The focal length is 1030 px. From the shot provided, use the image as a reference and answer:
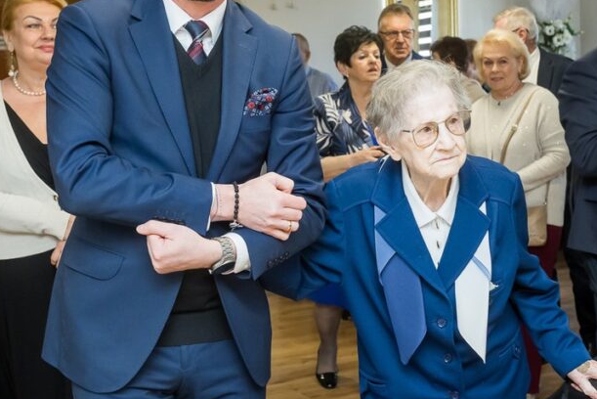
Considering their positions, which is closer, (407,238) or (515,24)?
(407,238)

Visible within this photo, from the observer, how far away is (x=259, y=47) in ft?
6.53

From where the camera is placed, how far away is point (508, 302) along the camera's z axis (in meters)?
2.39

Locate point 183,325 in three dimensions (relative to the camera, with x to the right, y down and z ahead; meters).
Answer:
(-0.22, 0.23, 1.95)

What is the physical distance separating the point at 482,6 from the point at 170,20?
8451 mm

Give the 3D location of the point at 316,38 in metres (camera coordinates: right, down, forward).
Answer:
(0.16, -1.46, 9.31)

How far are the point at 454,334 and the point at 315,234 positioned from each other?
0.43 meters

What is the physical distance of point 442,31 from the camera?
32.5 feet

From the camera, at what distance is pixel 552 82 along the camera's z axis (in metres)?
5.48

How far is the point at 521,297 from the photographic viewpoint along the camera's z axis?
237cm

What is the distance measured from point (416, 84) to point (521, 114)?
244cm

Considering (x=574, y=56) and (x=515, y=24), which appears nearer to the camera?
(x=515, y=24)

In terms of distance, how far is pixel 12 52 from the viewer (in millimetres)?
3320

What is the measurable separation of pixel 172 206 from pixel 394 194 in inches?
25.1

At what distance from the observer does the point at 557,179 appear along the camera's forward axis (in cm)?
470

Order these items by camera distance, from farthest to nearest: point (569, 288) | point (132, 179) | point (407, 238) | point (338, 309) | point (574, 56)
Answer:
point (574, 56), point (569, 288), point (338, 309), point (407, 238), point (132, 179)

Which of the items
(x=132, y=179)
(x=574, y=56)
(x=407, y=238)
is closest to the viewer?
(x=132, y=179)

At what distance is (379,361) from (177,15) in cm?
89

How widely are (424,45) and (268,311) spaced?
8150 millimetres

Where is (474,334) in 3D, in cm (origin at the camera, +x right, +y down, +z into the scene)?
(38, 29, 225)

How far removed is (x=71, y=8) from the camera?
1.90 metres

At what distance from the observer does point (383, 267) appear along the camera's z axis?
87.7 inches
